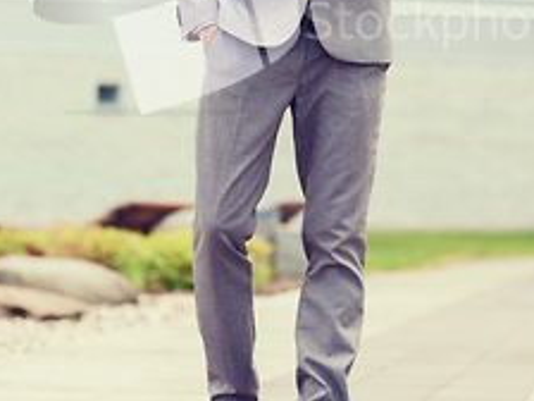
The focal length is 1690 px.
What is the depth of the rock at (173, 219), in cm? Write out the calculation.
Edges: (153, 227), (193, 220)
Real size ≈ 30.4 cm
Size in pixels = √((193 − 153)² + (227 − 220)²) = 41 px
Distance from the camera = focal length × real size ÷ size in pixels = 1690 × 30.4 ÷ 41 = 1253.1 cm
